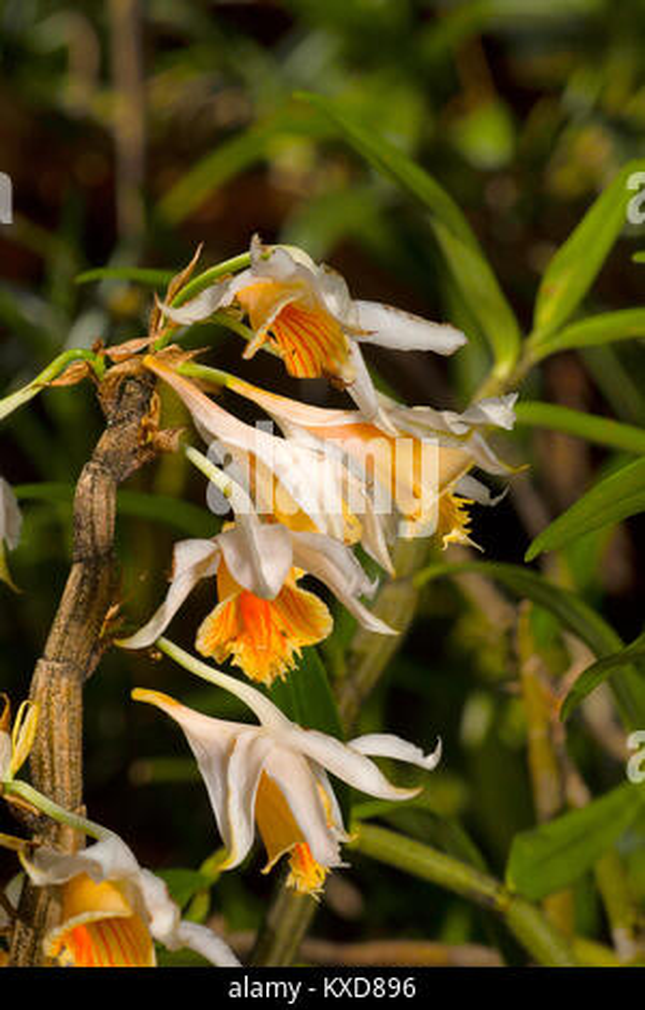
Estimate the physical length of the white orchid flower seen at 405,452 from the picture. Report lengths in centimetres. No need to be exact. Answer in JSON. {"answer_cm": 5}
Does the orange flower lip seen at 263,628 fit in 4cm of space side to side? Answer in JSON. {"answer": true}
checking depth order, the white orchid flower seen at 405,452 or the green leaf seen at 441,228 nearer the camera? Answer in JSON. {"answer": "white orchid flower"}
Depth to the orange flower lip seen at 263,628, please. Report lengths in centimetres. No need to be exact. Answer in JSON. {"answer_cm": 35}
